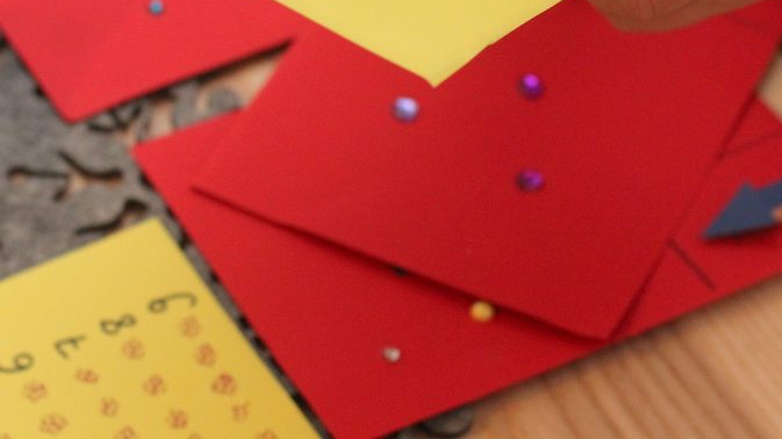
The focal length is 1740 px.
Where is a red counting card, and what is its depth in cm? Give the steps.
Location: (507, 150)
Endpoints: (202, 188), (731, 131)
Size in the image = √((731 − 202)² + (188 − 131)²) = 532 px
Real size ≈ 14.3 cm
Depth = focal length × real size / size in the image = 1740 × 14.3 / 532 = 46.8 cm
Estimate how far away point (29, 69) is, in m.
0.48
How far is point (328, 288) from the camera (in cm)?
44.0
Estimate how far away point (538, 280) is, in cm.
44.5
